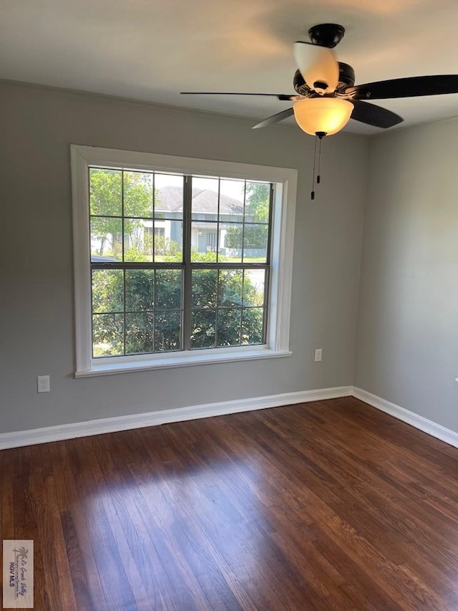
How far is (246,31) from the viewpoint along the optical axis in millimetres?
1967

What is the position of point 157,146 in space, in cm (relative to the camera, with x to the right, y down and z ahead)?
(-52, -116, 317)

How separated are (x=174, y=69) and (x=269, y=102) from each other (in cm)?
79

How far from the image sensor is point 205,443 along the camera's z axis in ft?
10.4

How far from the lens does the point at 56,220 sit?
2953 mm

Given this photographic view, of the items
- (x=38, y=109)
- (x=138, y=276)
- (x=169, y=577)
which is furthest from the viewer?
(x=138, y=276)

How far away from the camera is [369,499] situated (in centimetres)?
254

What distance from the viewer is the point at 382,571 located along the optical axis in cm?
199

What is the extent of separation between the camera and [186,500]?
2.48 m

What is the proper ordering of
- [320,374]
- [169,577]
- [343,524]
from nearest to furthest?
[169,577] → [343,524] → [320,374]

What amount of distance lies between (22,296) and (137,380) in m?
1.03

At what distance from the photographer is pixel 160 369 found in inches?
134

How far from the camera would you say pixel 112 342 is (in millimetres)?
3379

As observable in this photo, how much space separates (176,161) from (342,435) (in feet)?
7.99

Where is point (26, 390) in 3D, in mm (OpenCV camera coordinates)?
(-1410, 592, 3029)

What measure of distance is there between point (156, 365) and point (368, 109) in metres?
2.28

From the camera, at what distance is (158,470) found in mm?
2783

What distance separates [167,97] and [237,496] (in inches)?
102

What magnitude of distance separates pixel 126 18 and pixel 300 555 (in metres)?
2.56

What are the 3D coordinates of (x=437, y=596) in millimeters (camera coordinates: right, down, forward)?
(889, 1238, 1856)

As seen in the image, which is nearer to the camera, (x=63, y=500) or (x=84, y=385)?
(x=63, y=500)

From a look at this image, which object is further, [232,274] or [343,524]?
[232,274]
